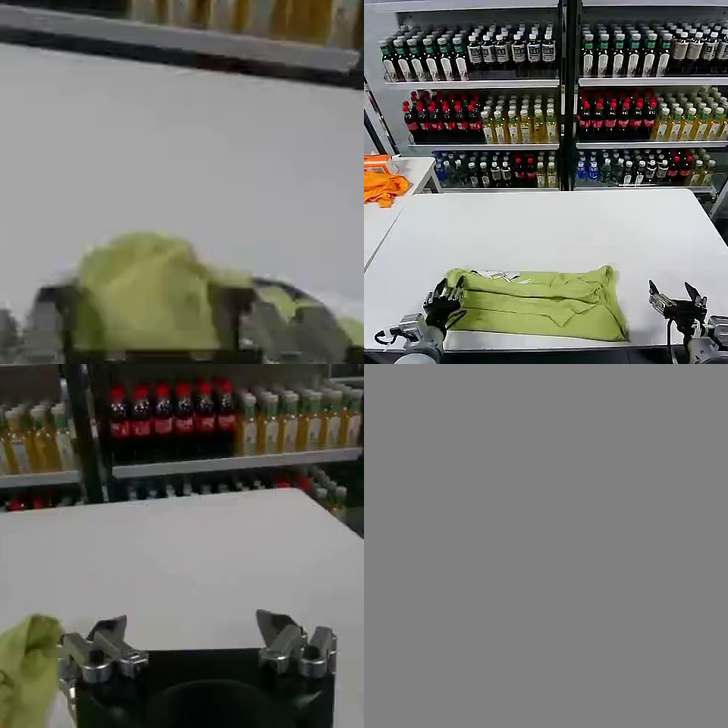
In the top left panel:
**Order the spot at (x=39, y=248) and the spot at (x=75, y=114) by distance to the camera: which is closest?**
the spot at (x=39, y=248)

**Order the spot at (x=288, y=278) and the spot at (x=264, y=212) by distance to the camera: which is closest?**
the spot at (x=288, y=278)

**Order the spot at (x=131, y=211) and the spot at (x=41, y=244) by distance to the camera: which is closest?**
the spot at (x=41, y=244)

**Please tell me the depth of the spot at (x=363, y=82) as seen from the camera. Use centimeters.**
approx. 106.7 centimeters

